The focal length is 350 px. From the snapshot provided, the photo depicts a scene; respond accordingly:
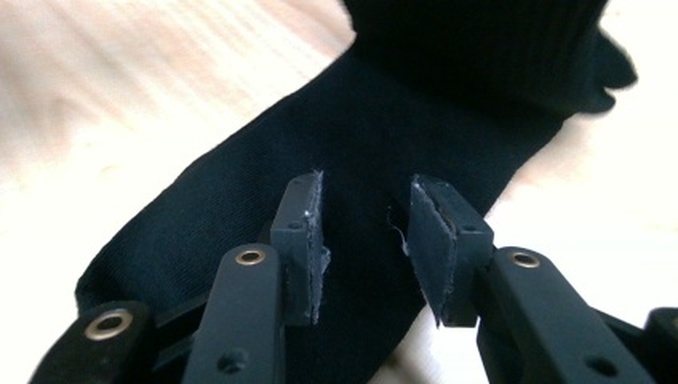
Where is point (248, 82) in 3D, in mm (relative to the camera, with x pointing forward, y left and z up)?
(148, 38, 47)

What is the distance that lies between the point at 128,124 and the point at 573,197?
168mm

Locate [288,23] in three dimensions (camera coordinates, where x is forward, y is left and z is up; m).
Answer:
(0.168, 0.024, 0.082)

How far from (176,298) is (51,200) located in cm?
6.7

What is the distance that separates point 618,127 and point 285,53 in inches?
5.54

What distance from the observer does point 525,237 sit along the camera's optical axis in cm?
11.3

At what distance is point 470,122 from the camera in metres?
0.121

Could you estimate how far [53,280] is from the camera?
106mm

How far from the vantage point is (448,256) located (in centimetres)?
7.0

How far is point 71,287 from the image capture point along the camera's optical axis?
10.3 cm

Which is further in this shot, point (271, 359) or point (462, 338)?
point (462, 338)

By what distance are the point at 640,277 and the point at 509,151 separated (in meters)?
0.055

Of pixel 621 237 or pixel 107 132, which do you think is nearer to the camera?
pixel 621 237

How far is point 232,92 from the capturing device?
14.5cm

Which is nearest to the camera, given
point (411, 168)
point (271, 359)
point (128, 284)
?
point (271, 359)

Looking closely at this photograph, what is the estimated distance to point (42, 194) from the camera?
0.121 metres

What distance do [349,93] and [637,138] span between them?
113mm

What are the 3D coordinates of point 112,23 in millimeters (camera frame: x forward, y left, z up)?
(169, 110, 82)

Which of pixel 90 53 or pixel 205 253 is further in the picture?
pixel 90 53

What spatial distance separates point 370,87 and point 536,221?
77mm

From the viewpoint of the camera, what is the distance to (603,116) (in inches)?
5.47

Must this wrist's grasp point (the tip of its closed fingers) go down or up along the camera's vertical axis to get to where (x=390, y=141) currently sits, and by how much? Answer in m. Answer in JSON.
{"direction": "up", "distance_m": 0.024}

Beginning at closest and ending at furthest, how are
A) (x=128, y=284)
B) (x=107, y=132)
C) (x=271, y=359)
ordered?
(x=271, y=359) → (x=128, y=284) → (x=107, y=132)

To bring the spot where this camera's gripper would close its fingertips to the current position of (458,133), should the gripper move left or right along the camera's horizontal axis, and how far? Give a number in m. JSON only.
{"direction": "right", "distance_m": 0.032}

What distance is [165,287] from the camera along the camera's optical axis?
0.095m

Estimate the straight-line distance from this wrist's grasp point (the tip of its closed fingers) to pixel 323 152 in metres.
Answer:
0.025

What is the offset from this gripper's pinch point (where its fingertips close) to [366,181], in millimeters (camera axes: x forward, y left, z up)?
(-2, 0, 10)
